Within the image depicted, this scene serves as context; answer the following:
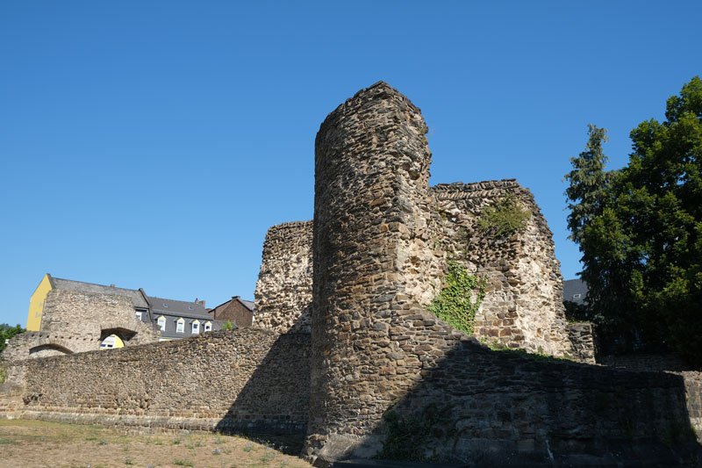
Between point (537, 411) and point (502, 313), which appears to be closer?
point (537, 411)

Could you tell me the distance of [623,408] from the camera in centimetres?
809

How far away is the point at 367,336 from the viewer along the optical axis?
984 centimetres

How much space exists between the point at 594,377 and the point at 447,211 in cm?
526

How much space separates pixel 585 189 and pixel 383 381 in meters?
20.8

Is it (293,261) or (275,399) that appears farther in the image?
(293,261)

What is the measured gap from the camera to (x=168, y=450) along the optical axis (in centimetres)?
1146

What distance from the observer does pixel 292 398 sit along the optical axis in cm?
1555

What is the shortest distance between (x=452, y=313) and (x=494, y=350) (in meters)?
2.30

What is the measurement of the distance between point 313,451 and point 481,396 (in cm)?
346

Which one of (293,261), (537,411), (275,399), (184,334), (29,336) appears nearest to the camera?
(537,411)

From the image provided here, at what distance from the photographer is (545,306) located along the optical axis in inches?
489

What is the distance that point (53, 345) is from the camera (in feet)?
96.5

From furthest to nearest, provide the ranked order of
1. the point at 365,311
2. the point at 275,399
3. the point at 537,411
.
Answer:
1. the point at 275,399
2. the point at 365,311
3. the point at 537,411

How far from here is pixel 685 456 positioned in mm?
8336

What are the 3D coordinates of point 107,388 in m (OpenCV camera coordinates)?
(-9.37, 5.94, 20.97)

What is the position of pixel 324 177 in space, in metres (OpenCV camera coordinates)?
(-0.59, -1.24, 12.05)

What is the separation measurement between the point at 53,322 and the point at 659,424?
29.6 m

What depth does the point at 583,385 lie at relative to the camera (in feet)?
26.6

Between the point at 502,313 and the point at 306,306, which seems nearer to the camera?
the point at 502,313

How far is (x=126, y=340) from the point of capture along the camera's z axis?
106ft

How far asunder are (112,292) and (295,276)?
30.0 m

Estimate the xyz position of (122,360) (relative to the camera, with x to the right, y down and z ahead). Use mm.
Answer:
(-8721, 4821, 20797)
